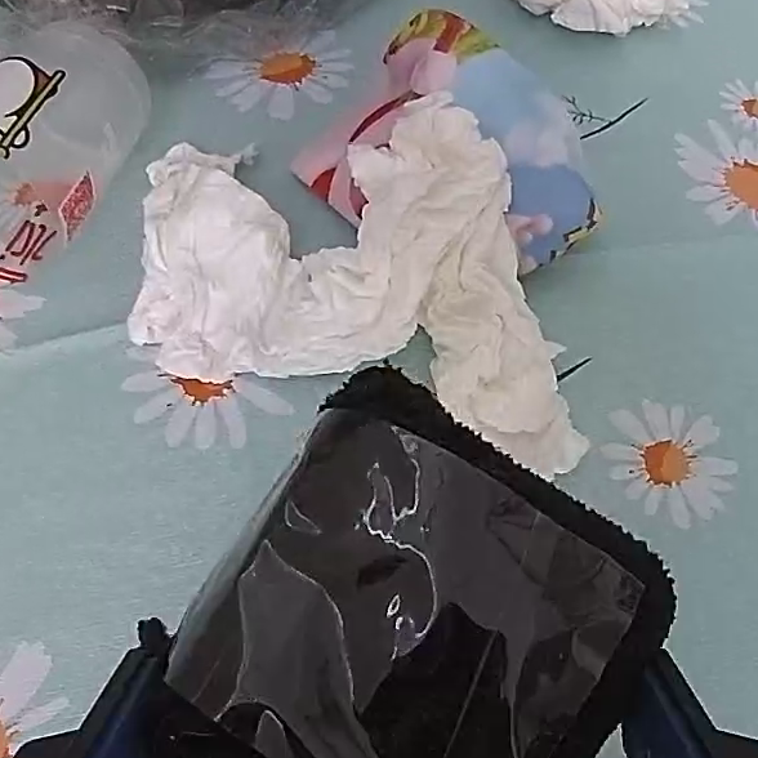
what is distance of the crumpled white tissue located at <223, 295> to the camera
23.5 centimetres.
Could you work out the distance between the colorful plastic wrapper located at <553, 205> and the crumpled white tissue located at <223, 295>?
10.5 centimetres.
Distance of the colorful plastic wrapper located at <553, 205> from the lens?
23.4 centimetres.
